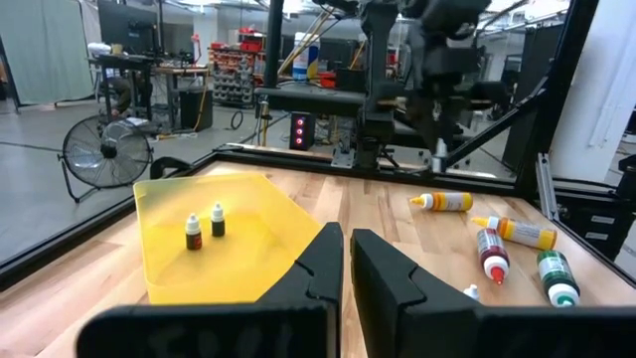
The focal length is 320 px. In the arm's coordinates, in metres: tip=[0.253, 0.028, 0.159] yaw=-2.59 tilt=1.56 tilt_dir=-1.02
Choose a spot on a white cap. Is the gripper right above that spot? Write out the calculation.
White cap: pixel (561, 292)
Where the gripper would land: below the image
Offset right in the image: about 0.301 m
Offset up in the image: about 0.222 m
Image right, in the arm's axes = (cos(yaw), sin(yaw)) = (cos(-2.59), sin(-2.59)) = (-0.852, -0.524)
Image up, in the arm's axes = (-sin(yaw), cos(yaw)) = (0.524, -0.852)
Move = offset right * image right + offset up * image up = 0.301 * (-0.852, -0.524) + 0.222 * (0.524, -0.852) = (-0.140, -0.347) m
Target = tip + move = (0.253, 0.028) + (-0.140, -0.347) = (0.113, -0.319) m
Distance to move = sqrt((-0.140)^2 + (-0.347)^2) = 0.374 m
Lined up (within 0.02 m)? 0.374 >= 0.02, so no
